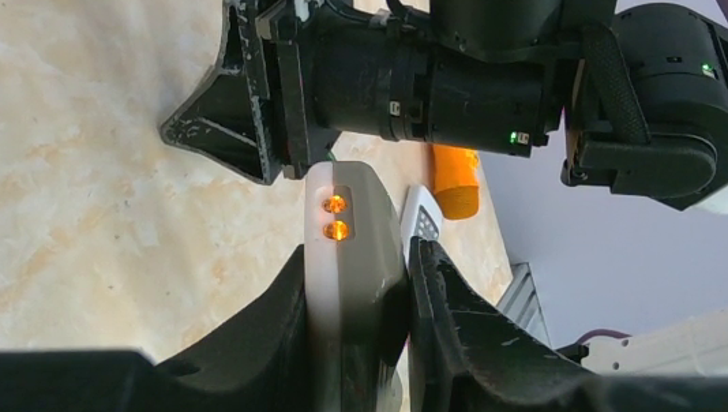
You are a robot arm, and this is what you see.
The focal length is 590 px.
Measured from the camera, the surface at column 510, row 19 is 212 mm away.
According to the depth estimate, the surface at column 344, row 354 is 113 mm from the camera.
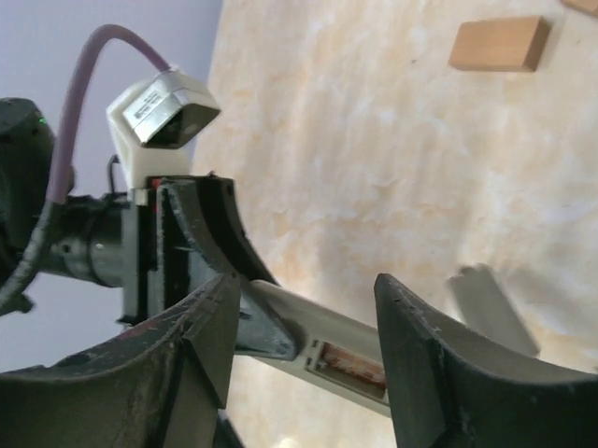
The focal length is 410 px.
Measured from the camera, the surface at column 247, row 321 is 238 mm away.
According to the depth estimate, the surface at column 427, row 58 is 274 mm from the camera.
